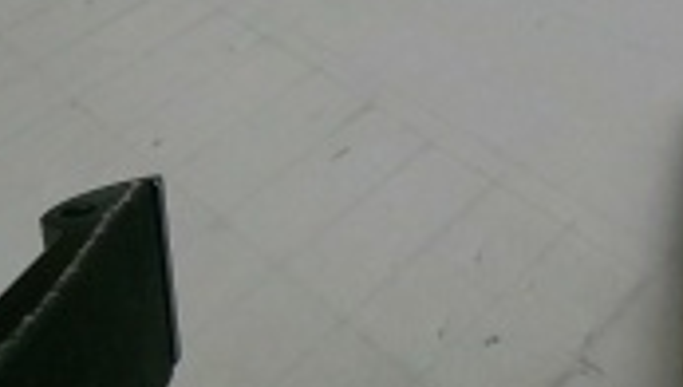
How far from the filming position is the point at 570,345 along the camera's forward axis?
0.523 ft

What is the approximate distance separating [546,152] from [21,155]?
12.3 cm

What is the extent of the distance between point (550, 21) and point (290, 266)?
3.91 inches

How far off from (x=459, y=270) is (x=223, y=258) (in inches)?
1.94

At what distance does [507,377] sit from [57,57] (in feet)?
0.481

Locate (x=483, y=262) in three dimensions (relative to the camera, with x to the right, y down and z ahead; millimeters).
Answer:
(29, 14, 174)

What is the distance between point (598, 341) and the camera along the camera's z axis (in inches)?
6.27

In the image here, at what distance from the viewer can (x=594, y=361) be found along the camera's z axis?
0.156 meters

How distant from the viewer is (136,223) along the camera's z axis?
3.69 inches

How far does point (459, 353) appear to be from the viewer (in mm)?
161

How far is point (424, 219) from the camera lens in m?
0.183

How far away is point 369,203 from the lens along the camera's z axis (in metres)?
0.187

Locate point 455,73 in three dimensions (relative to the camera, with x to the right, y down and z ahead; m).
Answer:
(0.029, -0.030, 0.213)

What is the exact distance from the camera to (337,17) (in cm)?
23.2

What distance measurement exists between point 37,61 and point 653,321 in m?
0.166

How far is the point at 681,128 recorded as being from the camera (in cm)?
19.3

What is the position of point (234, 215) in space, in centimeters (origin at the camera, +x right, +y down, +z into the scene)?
(-2.3, 0.5, 18.9)

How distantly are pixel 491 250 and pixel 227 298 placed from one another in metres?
0.055
